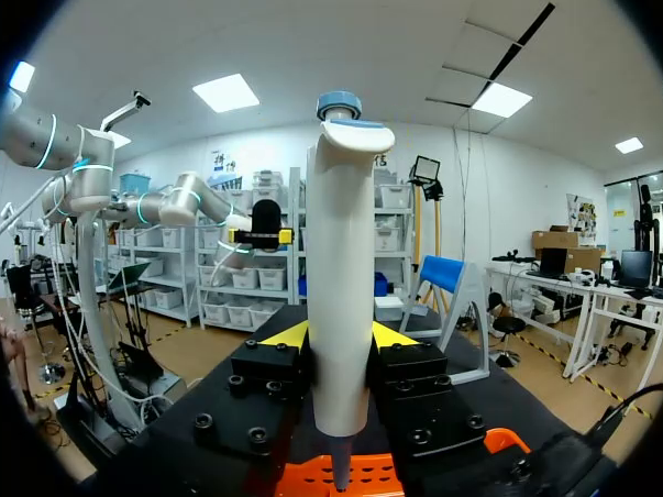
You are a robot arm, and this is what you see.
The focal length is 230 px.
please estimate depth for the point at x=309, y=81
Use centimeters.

Looks like 188.4 cm.

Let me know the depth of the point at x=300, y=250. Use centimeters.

The camera is 235.3 cm from the point at x=300, y=250.

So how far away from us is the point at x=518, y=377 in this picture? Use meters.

About 1.155 m.

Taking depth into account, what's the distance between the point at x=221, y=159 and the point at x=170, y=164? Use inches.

roughly 42.4 in

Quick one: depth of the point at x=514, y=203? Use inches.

The point at x=514, y=203 sits about 99.4 in away.

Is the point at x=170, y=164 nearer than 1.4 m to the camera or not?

no

